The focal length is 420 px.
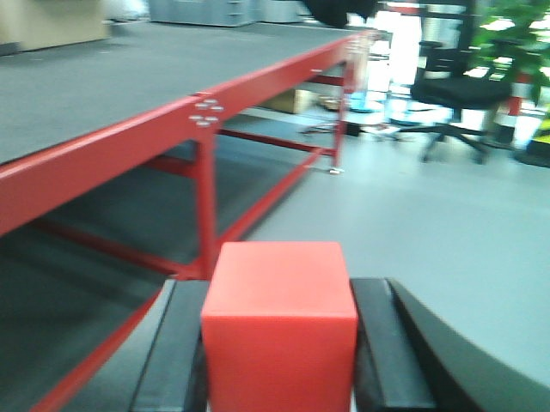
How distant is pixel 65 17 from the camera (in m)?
1.693

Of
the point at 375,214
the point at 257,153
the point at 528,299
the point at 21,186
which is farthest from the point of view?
the point at 257,153

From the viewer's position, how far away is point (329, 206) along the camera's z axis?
2191 mm

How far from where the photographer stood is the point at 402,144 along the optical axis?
3003 mm

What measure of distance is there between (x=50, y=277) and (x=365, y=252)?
1276 millimetres

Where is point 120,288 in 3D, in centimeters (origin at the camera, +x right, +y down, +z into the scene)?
(-58.7, 37.4, 160.8)

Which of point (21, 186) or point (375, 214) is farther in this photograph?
point (375, 214)

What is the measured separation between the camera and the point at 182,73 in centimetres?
134.4

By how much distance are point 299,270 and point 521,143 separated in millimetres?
3330

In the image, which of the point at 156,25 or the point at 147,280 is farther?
the point at 156,25

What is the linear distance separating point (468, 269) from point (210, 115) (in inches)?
48.43

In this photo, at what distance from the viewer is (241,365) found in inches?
3.78

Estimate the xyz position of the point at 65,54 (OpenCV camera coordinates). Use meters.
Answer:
(-0.775, -0.502, 1.574)

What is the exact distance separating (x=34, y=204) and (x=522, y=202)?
228.1 cm

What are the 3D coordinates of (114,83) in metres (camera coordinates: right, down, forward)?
(-0.454, -0.301, 1.199)

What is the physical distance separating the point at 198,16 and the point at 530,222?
206.3cm

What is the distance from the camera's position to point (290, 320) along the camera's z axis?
0.301 ft

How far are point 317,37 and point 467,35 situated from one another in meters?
1.294

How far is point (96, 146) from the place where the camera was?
33.47 inches

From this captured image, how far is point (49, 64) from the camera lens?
140.2cm

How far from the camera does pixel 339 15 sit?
2.495 m

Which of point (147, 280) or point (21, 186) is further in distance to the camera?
point (147, 280)

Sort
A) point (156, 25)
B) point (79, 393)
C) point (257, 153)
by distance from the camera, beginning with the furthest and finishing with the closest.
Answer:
point (257, 153), point (156, 25), point (79, 393)
